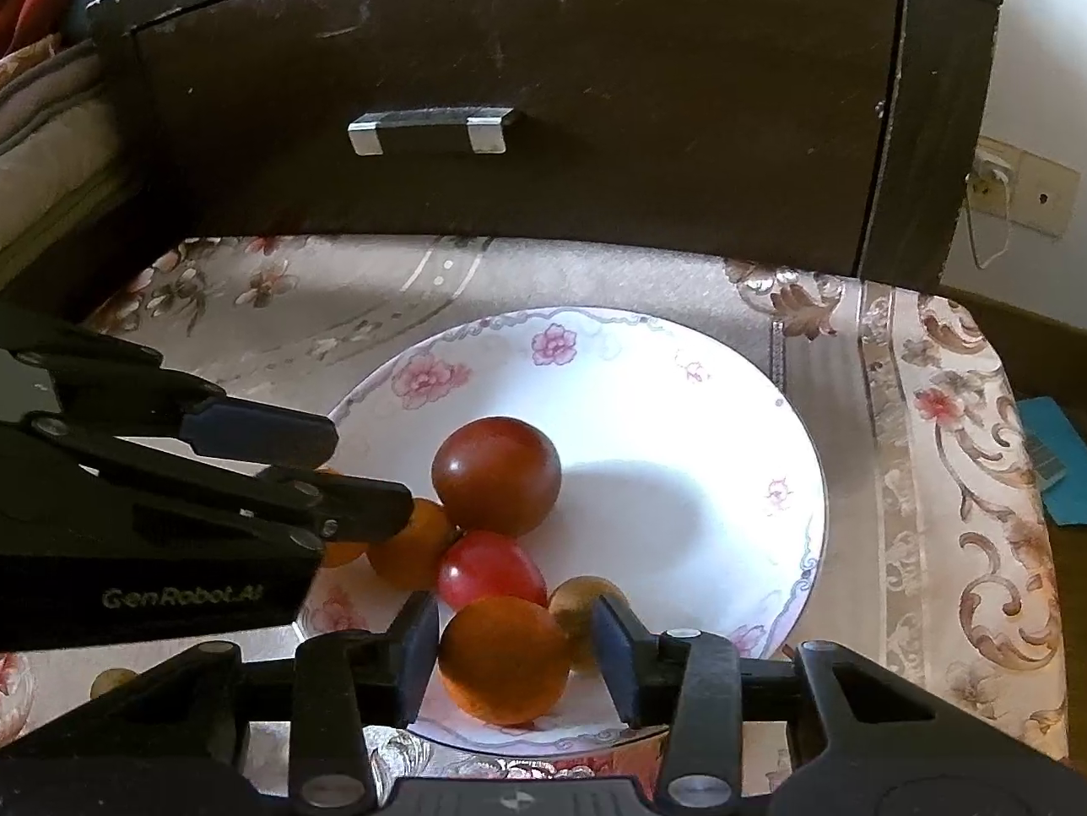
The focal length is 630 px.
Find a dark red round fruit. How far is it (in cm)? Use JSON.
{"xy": [496, 471], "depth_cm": 19.9}
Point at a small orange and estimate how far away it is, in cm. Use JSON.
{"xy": [500, 655], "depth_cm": 15.2}
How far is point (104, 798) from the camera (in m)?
0.047
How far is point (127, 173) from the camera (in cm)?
40.8
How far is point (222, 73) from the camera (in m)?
0.310
